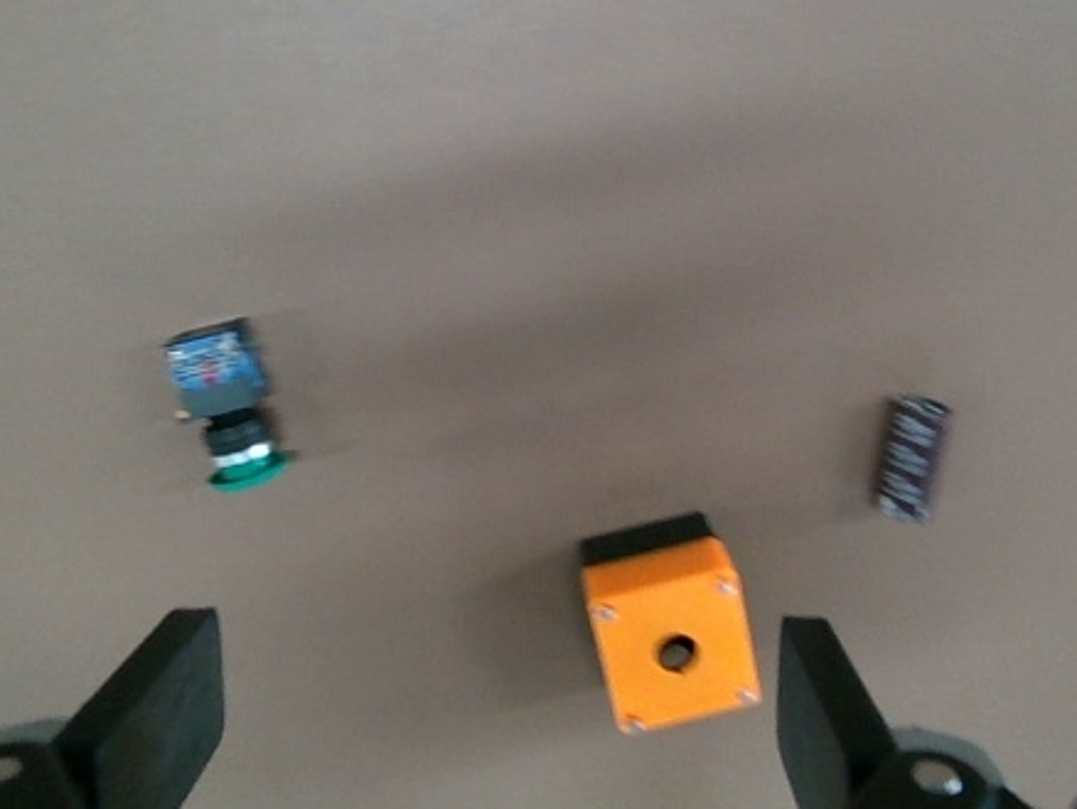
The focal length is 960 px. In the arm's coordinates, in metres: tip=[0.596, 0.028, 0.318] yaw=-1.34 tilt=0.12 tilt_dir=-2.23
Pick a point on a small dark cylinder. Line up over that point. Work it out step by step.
Small dark cylinder: at (911, 458)
Going straight down, the gripper lands at: (495, 281)
Gap right in the picture: about 0.214 m
Gap up in the picture: about -0.098 m
Picture right, in the arm's axes = (cos(yaw), sin(yaw)) = (cos(-1.34), sin(-1.34)) = (0.229, -0.973)
Picture up, in the arm's axes = (-sin(yaw), cos(yaw)) = (0.973, 0.229)
Move = gap right * picture right + gap up * picture up = 0.214 * (0.229, -0.973) + (-0.098) * (0.973, 0.229) = (-0.046, -0.231) m
Target = tip + move = (0.596, 0.028) + (-0.046, -0.231) = (0.550, -0.203) m
Length of the move = sqrt((-0.046)^2 + (-0.231)^2) = 0.236 m
Lined up to begin with (within 0.02 m)? 0.236 >= 0.02, so no
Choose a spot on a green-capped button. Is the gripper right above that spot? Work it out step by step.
Green-capped button: at (227, 414)
Going straight down, the gripper lands at: (495, 281)
Gap right in the picture: about -0.131 m
Gap up in the picture: about -0.058 m
Picture right, in the arm's axes = (cos(yaw), sin(yaw)) = (cos(-1.34), sin(-1.34)) = (0.229, -0.973)
Picture up, in the arm's axes = (-sin(yaw), cos(yaw)) = (0.973, 0.229)
Move = gap right * picture right + gap up * picture up = -0.131 * (0.229, -0.973) + (-0.058) * (0.973, 0.229) = (-0.086, 0.114) m
Target = tip + move = (0.596, 0.028) + (-0.086, 0.114) = (0.510, 0.142) m
Length of the move = sqrt((-0.086)^2 + 0.114^2) = 0.143 m
Lined up (within 0.02 m)? 0.143 >= 0.02, so no
